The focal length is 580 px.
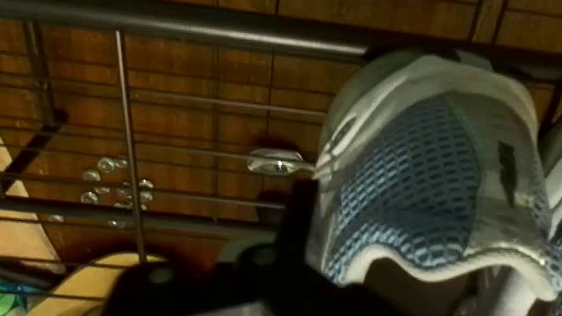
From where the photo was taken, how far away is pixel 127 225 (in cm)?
76.1

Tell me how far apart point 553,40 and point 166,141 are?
43.2cm

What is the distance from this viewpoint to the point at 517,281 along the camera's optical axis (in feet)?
0.630

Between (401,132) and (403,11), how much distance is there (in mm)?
386

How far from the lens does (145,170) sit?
2.327ft

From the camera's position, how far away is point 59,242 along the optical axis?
79.9cm

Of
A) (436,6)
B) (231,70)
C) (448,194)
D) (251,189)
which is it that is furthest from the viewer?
(251,189)

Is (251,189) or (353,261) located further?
(251,189)

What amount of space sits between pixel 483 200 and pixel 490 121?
33mm

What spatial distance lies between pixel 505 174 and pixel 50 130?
57.2 centimetres

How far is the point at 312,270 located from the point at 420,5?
48.3 centimetres

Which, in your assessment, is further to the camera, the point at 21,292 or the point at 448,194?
the point at 21,292

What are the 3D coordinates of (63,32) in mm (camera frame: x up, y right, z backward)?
(126, -213, -609)

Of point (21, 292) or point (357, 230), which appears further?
point (21, 292)

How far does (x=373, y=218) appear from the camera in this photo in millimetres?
188

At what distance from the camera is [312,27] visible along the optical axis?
233mm

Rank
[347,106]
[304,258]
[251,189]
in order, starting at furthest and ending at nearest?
[251,189] → [347,106] → [304,258]

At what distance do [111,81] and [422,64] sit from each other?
0.487 meters

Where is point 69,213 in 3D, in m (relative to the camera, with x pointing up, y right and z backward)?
(-0.050, -0.191, -0.567)

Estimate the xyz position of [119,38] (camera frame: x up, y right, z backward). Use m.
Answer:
(0.049, -0.064, -0.243)

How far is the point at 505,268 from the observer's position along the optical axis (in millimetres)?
200

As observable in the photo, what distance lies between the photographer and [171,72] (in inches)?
24.46

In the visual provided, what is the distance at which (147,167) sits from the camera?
70.7 centimetres
